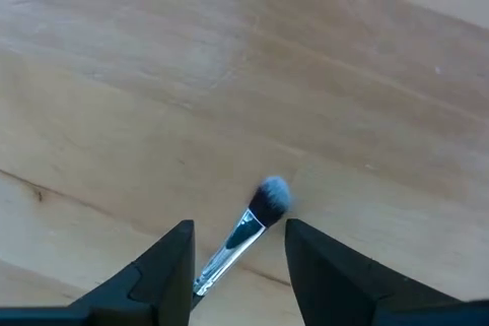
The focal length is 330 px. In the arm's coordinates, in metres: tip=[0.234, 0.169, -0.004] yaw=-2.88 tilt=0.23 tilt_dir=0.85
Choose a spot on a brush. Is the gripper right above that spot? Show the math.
Brush: pixel (270, 203)
Spot straight below the gripper: (248, 224)
Gap right in the image ≈ 0.006 m
Gap up in the image ≈ 0.009 m
Image right, in the arm's axes = (cos(yaw), sin(yaw)) = (cos(-2.88), sin(-2.88)) = (-0.966, -0.259)
Image up, in the arm's axes = (-sin(yaw), cos(yaw)) = (0.259, -0.966)
Move = gap right × image right + gap up × image up = 0.006 × (-0.966, -0.259) + 0.009 × (0.259, -0.966) = (-0.003, -0.010) m
Target = tip + move = (0.234, 0.169) + (-0.003, -0.010) = (0.231, 0.159) m
Length of the move = √((-0.003)² + (-0.010)²) = 0.010 m
Lined up (within 0.02 m)? 0.010 < 0.02, so yes
